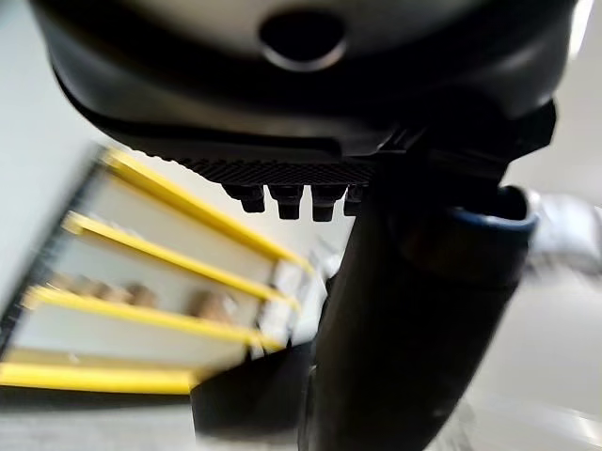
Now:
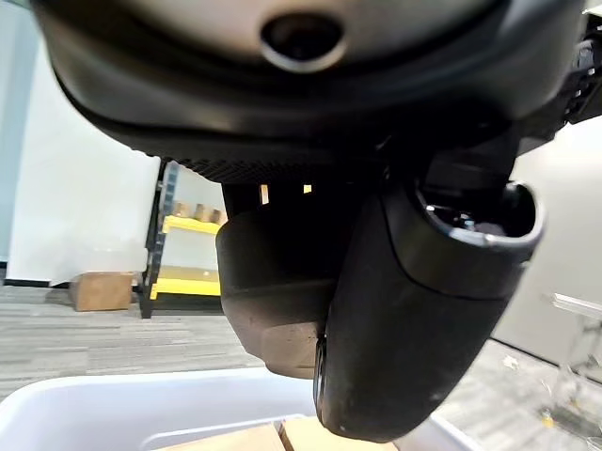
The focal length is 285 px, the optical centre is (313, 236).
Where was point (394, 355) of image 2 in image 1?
on the gripper
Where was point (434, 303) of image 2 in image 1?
on the gripper
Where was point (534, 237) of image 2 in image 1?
on the gripper
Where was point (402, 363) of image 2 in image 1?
on the gripper
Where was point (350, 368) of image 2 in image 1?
on the gripper
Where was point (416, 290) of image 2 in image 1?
on the gripper
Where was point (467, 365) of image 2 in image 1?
on the gripper
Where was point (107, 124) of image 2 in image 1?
on the gripper
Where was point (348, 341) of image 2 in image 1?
on the gripper
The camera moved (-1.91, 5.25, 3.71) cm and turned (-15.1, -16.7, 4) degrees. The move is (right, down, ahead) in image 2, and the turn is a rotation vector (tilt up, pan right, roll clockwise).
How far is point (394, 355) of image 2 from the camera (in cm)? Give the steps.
Same point in image 1: it moves with the camera, so can't triangulate
Estimated depth ≈ 7.5 cm
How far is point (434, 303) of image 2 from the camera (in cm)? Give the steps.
Same point in image 1: it moves with the camera, so can't triangulate
Estimated depth ≈ 6.4 cm
